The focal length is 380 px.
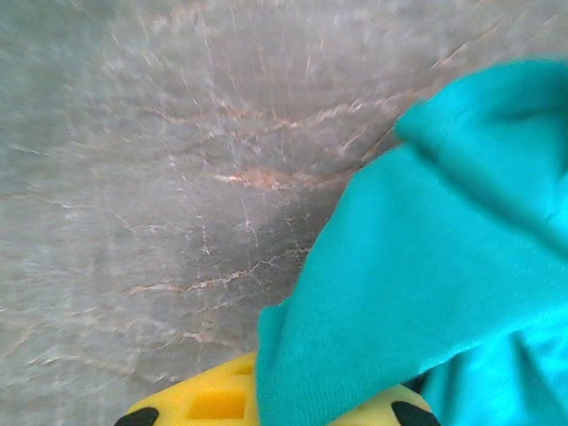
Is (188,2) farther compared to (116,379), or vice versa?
(188,2)

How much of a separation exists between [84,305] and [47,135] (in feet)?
0.27

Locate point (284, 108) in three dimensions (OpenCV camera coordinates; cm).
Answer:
(0.0, -5.5, 20.1)

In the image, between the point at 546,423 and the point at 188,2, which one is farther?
the point at 188,2

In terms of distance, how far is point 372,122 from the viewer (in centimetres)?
21.0

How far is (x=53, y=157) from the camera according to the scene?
0.18 m

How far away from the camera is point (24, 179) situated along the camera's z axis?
17.2 centimetres

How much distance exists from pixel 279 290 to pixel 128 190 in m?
0.09

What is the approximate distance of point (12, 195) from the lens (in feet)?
0.56

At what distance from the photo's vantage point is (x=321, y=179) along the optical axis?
0.20m

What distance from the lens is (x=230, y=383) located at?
7.3cm

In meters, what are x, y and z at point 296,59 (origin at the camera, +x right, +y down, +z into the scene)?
(0.007, -0.082, 0.204)

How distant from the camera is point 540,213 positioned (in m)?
0.15

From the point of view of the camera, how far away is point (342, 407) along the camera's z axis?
0.210 ft

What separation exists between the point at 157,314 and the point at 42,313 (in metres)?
0.05

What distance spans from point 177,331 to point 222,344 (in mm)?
23

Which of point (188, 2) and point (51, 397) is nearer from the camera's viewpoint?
point (51, 397)

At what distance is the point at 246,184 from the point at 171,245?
0.155 feet

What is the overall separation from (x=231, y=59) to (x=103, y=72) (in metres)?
0.06

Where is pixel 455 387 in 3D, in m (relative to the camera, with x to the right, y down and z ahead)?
(0.078, 0.079, 0.174)

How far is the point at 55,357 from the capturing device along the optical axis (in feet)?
0.55
